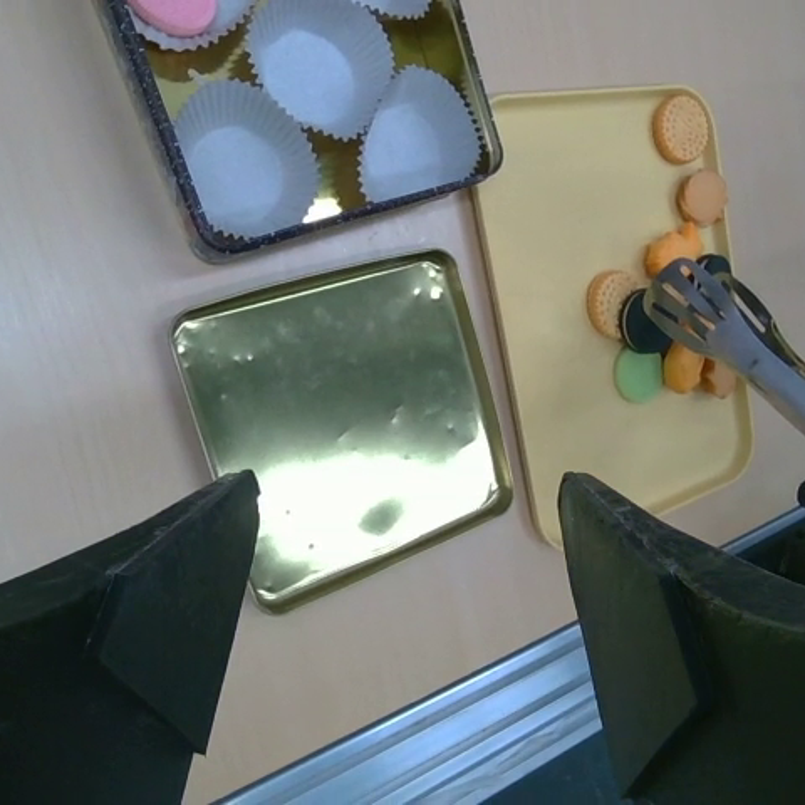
### If the pink cookie seen at column 188, row 24 and the tan cookie seen at column 681, row 121 are sorted by x with reverse=True, which ends up last, the pink cookie seen at column 188, row 24 or the tan cookie seen at column 681, row 121?
the pink cookie

### To line the pink cookie seen at column 188, row 24 up horizontally with the tan cookie seen at column 681, row 121 in the image, which way should it slide, right or left?
right

